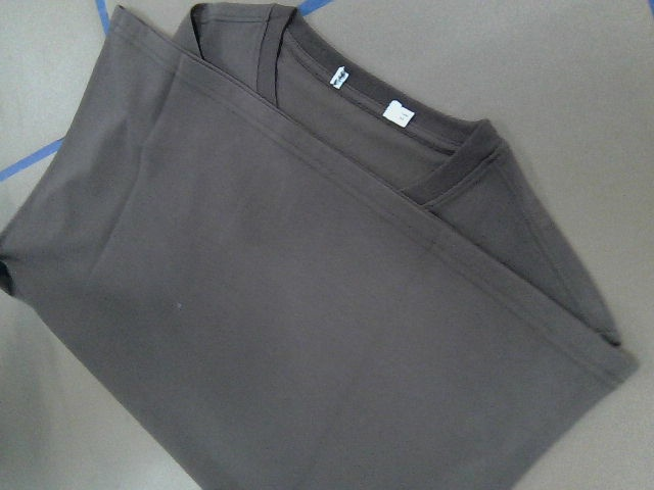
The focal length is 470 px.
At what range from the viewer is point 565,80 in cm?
29.3

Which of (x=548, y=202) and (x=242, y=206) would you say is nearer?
(x=548, y=202)

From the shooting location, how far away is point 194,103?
0.402 m

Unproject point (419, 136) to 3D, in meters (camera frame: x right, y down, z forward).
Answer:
(0.064, -0.075, 0.331)

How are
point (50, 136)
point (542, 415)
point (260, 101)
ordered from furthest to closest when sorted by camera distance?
point (50, 136), point (260, 101), point (542, 415)

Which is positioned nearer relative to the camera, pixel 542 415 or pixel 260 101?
pixel 542 415

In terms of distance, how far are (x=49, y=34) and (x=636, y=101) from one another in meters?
0.508

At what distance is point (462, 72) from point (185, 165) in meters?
0.237

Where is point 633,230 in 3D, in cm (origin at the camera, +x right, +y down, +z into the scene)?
(18.4, -0.8, 28.5)

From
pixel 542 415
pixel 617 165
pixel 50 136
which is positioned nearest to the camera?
pixel 617 165

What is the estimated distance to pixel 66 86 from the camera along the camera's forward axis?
1.502ft

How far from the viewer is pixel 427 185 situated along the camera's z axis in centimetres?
33.0

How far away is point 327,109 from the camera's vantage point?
35.6 centimetres

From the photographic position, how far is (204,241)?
0.406 meters

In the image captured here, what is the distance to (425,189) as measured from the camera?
0.331 metres

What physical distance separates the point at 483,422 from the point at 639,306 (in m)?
0.123

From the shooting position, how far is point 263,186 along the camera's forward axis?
1.248 ft

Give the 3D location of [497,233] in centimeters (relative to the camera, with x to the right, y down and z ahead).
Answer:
(11.2, -0.7, 31.4)

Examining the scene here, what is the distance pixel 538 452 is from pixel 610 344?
0.286 feet

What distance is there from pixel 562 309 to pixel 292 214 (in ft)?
0.663

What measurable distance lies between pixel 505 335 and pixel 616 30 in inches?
7.88

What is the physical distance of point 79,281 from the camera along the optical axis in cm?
46.5

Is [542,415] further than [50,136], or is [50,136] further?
[50,136]
